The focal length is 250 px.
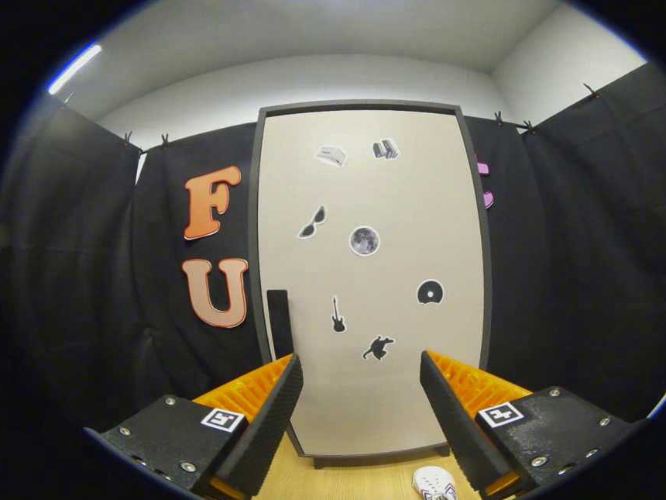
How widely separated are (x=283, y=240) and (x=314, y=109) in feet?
0.873

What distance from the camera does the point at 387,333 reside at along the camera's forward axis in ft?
1.165

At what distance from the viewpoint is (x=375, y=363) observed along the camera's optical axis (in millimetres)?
355

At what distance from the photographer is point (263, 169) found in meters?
0.382

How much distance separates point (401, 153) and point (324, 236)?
0.198m

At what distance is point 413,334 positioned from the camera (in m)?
0.353

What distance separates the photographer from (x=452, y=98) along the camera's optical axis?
116.5 cm

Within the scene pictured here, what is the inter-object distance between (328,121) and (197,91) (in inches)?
59.30

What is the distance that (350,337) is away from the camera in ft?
1.175

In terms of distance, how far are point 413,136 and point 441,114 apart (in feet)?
0.291

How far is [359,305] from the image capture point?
36.1 cm

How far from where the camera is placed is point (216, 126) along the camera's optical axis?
1107 millimetres

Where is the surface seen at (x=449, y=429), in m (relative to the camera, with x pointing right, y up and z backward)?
(0.047, -0.089, -0.074)

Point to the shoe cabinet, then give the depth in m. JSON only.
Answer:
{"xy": [371, 272], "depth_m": 0.363}

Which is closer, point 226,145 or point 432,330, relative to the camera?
point 432,330

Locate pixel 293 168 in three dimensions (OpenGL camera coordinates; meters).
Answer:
(-0.064, 0.146, -0.379)

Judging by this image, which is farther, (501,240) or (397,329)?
(501,240)

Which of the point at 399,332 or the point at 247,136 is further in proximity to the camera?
the point at 247,136

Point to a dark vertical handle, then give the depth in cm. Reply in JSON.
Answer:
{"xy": [278, 322], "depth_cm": 34.2}

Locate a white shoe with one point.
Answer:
(436,491)

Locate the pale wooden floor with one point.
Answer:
(339, 489)
